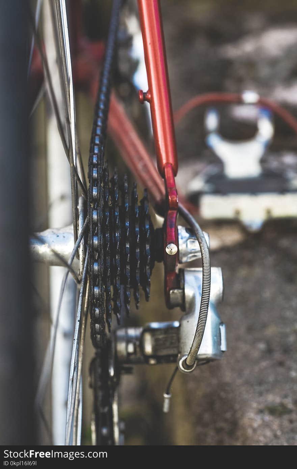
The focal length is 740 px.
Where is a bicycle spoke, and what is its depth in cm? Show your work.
Location: (75, 360)
Endpoints: (66, 444), (86, 249)
Apparent span = sqrt((86 - 66)^2 + (444 - 249)^2) = 196 px
Physical span: about 10.2 cm
Distance = focal length * physical span / apparent span = 740 * 10.2 / 196 = 38.5 cm
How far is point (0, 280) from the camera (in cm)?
29.0
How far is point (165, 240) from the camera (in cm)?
40.7
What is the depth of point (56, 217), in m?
0.57
